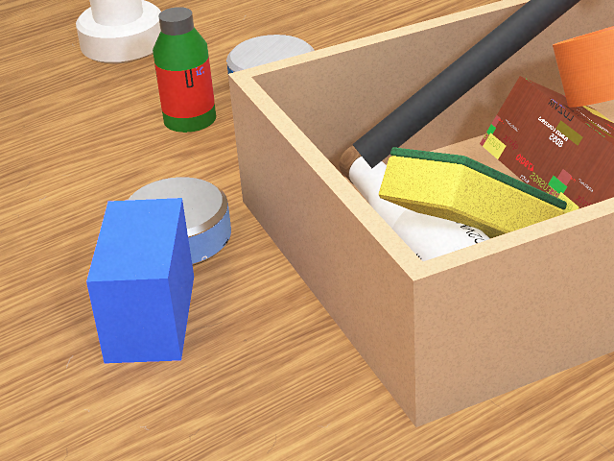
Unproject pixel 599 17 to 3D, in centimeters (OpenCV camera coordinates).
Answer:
(25.5, -18.5, 104.8)

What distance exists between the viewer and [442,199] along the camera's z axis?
79.4 cm

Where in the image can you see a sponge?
[464, 192]

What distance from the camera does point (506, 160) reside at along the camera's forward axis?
92.4 centimetres

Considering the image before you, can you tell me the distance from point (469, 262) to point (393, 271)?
0.153 feet

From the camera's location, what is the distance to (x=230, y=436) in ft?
2.566

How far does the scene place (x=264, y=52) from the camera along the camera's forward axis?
1148 mm

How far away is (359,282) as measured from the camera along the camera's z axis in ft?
2.615

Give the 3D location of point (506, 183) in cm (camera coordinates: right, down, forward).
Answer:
(13.6, -3.2, 81.9)

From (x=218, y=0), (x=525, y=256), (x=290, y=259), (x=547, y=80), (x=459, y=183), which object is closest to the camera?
(x=525, y=256)

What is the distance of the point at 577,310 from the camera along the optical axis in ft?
2.578

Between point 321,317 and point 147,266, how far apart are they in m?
0.138

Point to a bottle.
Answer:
(183, 73)

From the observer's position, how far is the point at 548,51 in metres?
1.043

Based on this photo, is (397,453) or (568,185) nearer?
(397,453)

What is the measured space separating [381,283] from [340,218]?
6.0cm

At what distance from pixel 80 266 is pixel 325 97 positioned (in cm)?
23.7

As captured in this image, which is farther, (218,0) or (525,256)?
(218,0)

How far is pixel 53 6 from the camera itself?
1352 millimetres
